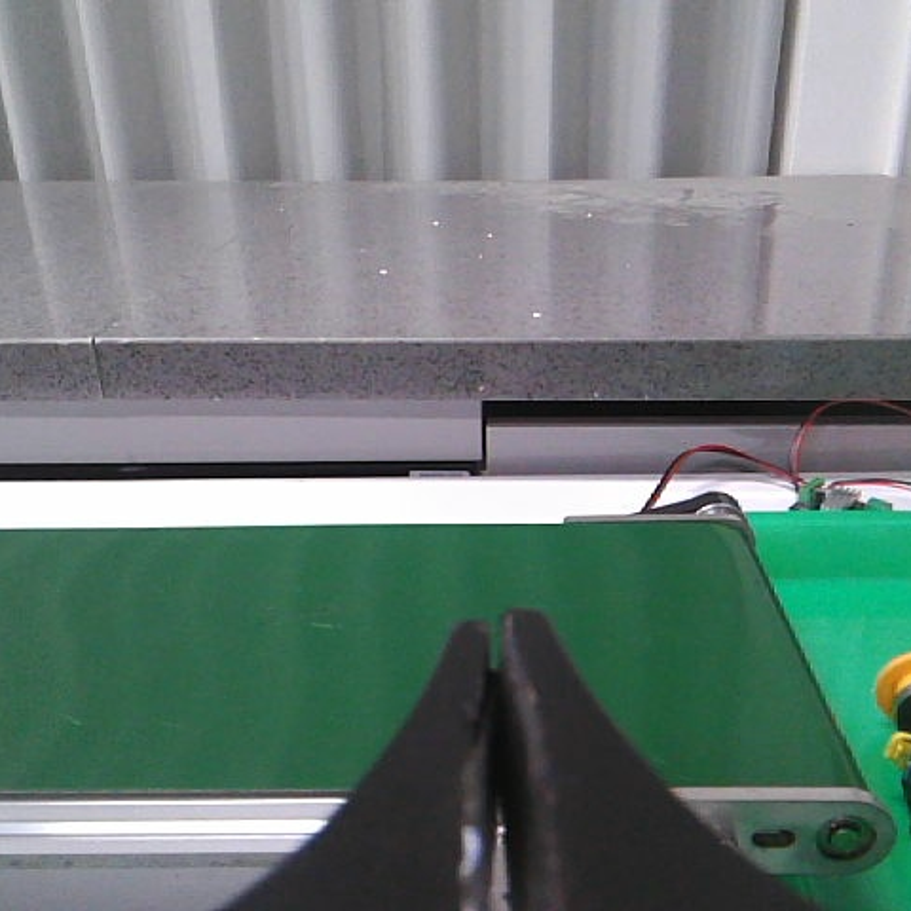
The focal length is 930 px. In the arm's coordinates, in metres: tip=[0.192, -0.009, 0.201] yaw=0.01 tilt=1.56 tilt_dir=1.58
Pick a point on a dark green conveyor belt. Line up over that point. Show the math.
Dark green conveyor belt: at (308, 655)
Spot straight below the gripper: below the image
Gap right in the image ≈ -0.070 m
Gap up in the image ≈ 0.171 m
Image right, in the arm's axes = (cos(yaw), sin(yaw)) = (cos(0.01), sin(0.01)) = (1.000, 0.010)
Image up, in the arm's axes = (-sin(yaw), cos(yaw)) = (-0.010, 1.000)
Move = gap right × image right + gap up × image up = -0.070 × (1.000, 0.010) + 0.171 × (-0.010, 1.000) = (-0.072, 0.170) m
Goal = tip + move = (0.192, -0.009) + (-0.072, 0.170) = (0.120, 0.161) m
Length of the move = √((-0.072)² + 0.170²) = 0.185 m
Lined up already (within 0.02 m)? 0.185 ≥ 0.02, so no
